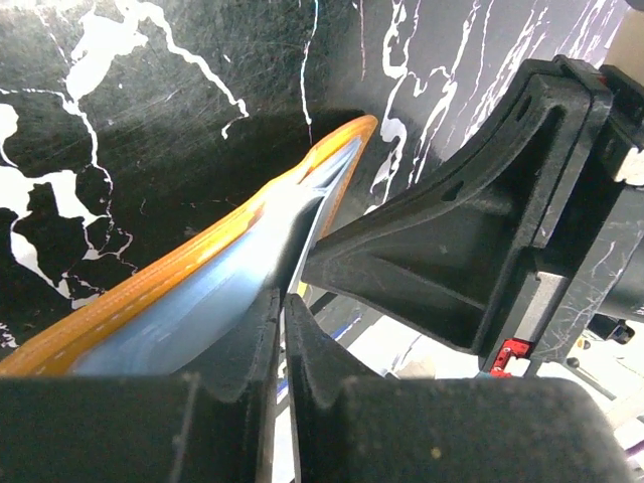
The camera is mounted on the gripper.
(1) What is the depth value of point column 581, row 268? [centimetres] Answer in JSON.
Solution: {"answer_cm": 13.2}
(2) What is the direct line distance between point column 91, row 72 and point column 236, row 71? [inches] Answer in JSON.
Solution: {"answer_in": 1.5}
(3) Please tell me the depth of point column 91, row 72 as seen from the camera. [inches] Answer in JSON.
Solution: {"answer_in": 3.2}
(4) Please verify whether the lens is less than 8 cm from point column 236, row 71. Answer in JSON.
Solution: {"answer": false}
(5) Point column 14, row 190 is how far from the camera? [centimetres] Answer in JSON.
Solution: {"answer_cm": 8.4}
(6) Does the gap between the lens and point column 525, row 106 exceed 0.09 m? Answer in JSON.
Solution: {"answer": true}
